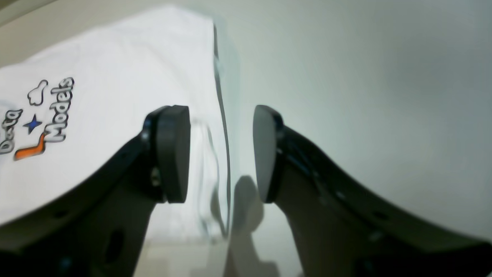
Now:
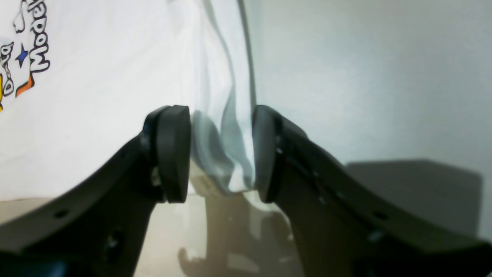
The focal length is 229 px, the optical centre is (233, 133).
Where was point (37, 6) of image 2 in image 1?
[63, 92]
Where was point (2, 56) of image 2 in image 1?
[7, 120]
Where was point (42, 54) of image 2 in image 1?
[60, 129]
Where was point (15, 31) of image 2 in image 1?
[29, 102]
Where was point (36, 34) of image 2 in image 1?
[57, 112]
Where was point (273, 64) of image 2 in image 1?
[245, 172]
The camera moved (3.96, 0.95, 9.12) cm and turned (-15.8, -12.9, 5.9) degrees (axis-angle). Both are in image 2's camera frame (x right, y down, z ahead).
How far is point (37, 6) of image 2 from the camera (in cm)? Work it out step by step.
Match in image 1: (63, 92)
Lens distortion: small
Corrected for the turn = (63, 92) rotated by (15.8, 12.9, -5.9) degrees = (117, 47)
Disparity in x = 117 - 37 = 80 px
Pixels from centre = 117 - 233 = -116 px
Depth = (focal length * move right - pixels from centre * move ahead) / disparity = (229 * 3.96 - (-116) * 9.12) / 80 = (906.84 - (-1057.92)) / 80 = 1964.76 / 80 = 24.6 cm
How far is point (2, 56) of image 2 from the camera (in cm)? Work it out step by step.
Match in image 1: (7, 120)
Lens distortion: small
Corrected for the turn = (7, 120) rotated by (15.8, 12.9, -5.9) degrees = (82, 80)
Disparity in x = 82 - 2 = 80 px
Pixels from centre = 82 - 233 = -151 px
Depth = (focal length * move right - pixels from centre * move ahead) / disparity = (229 * 3.96 - (-151) * 9.12) / 80 = (906.84 - (-1377.12)) / 80 = 2283.96 / 80 = 28.5 cm
